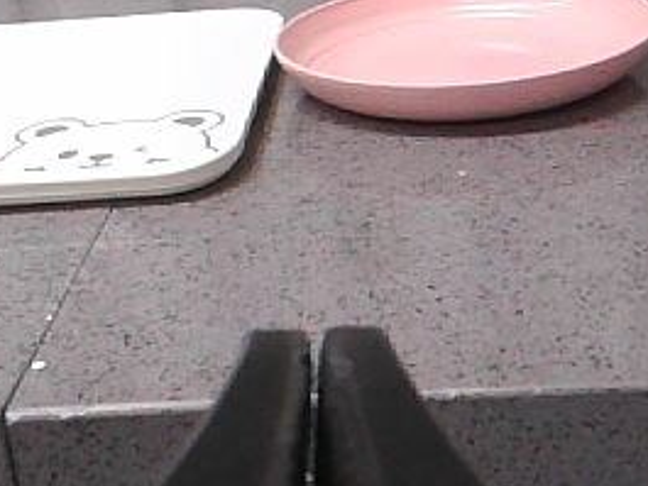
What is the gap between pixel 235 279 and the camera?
44.8 cm

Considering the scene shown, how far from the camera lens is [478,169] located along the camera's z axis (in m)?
0.519

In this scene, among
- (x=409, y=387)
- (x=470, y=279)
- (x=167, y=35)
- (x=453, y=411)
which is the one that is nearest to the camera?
(x=409, y=387)

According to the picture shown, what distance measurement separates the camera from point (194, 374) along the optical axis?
0.392m

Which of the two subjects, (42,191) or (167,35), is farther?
(167,35)

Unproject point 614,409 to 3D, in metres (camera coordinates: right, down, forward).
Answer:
(0.086, 0.049, 0.368)

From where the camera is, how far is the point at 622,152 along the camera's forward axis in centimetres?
52.2

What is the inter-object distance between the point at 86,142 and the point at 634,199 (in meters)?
0.258

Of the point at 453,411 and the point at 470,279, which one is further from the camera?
the point at 470,279

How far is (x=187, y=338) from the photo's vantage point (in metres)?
0.414

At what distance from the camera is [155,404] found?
1.243ft

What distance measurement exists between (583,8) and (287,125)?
0.190 metres

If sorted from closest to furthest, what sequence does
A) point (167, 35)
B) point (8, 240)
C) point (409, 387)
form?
point (409, 387)
point (8, 240)
point (167, 35)

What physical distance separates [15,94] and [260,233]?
0.243 metres

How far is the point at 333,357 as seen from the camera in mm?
113

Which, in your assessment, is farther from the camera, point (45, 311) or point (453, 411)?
point (45, 311)

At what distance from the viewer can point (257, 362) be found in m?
0.110

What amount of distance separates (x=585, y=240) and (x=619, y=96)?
15.7 centimetres

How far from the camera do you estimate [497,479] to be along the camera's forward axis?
0.383m

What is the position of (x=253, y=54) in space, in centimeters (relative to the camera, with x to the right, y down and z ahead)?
(-3.9, -10.4, 66.4)

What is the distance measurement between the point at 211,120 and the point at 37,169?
0.087 metres

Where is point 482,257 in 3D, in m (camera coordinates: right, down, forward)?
(0.058, 0.005, 0.446)

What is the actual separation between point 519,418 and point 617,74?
24.6 centimetres
